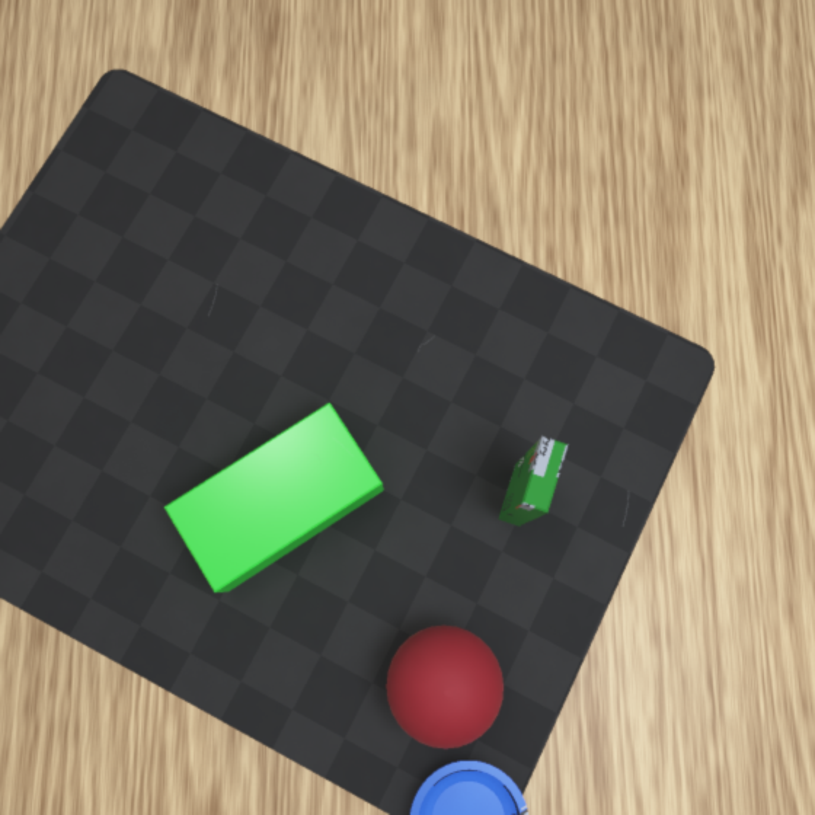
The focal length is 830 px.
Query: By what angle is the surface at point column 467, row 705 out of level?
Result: 23 degrees
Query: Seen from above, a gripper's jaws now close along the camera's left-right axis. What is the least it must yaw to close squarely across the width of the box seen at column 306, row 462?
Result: 56 degrees
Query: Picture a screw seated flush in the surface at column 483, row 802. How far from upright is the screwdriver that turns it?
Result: 0 degrees
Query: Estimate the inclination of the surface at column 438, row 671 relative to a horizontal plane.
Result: 21 degrees
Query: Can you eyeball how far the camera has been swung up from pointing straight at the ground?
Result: 12 degrees
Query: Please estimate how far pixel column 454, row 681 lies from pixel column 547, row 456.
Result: 3.8 in
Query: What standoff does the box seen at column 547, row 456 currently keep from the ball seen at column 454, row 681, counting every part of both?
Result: 2.0 in
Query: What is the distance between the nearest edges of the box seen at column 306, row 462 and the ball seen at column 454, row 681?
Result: 2.4 in
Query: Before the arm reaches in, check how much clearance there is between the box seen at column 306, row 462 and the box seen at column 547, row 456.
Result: 2.2 in
